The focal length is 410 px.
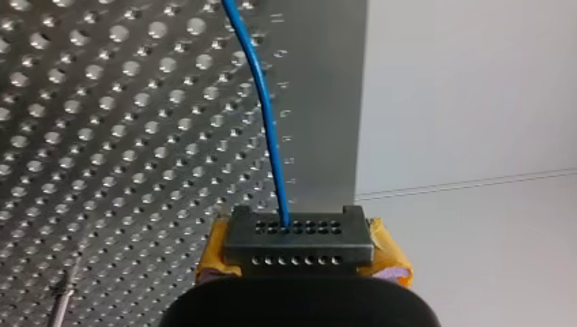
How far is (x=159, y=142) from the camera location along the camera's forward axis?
26.3cm

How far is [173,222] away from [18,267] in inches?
5.28

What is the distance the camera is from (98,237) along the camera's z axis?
31.5cm

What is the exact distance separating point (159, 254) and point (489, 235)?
668 mm

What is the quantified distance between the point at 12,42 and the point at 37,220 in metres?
0.14

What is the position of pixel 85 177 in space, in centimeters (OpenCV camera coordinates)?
(-13.7, 0.2, 27.4)

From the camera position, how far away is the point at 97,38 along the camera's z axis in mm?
215

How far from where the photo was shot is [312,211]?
0.32 meters

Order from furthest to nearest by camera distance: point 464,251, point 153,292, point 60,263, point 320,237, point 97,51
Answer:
point 464,251 > point 153,292 > point 60,263 > point 97,51 > point 320,237

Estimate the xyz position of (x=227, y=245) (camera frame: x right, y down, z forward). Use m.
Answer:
(-0.017, 0.019, 0.111)

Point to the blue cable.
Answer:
(268,115)

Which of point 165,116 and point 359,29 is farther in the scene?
point 165,116

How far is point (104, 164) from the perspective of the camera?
26.9 centimetres

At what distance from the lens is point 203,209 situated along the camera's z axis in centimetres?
30.7

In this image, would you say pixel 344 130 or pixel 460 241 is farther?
pixel 460 241

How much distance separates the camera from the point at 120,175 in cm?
27.6

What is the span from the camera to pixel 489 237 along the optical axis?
2.584ft
